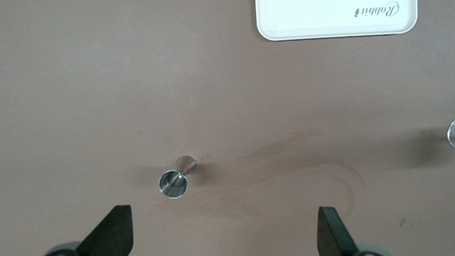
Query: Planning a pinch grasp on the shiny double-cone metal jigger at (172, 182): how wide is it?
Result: ~4.3 centimetres
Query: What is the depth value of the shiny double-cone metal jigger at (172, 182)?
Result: ~57.6 centimetres
